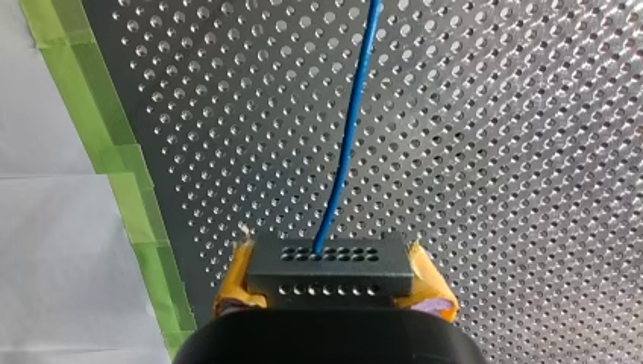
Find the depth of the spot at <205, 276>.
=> Around 0.50 m.
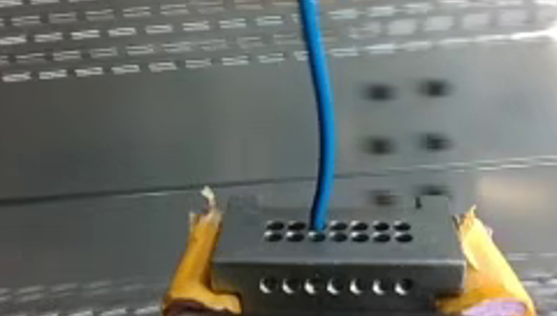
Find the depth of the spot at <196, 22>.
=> Around 0.38 m.
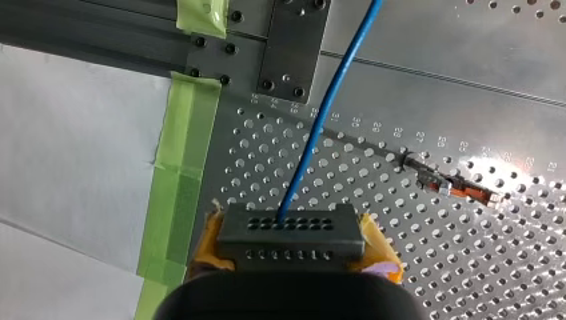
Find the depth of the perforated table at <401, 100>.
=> Around 0.37 m.
